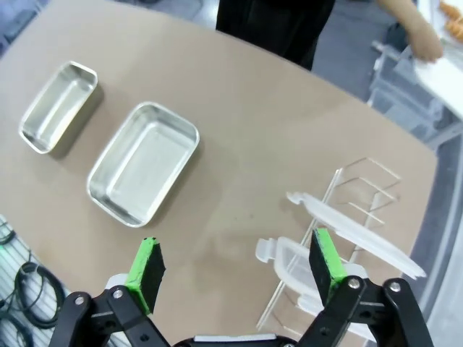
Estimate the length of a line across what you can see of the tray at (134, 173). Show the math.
True size ≈ 12.7 cm
Edges: (109, 142), (173, 183)
Apparent size = √((173 - 109)² + (183 - 142)²) = 76 px
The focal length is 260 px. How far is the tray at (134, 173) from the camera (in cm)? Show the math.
Distance from the camera = focal length × true size / apparent size = 260 × 12.7 / 76 = 43.4 cm
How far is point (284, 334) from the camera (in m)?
0.375
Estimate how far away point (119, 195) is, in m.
0.432
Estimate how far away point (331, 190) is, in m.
0.427
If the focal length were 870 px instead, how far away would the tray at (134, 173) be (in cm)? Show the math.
Distance from the camera = focal length × true size / apparent size = 870 × 12.7 / 76 = 145.4 cm
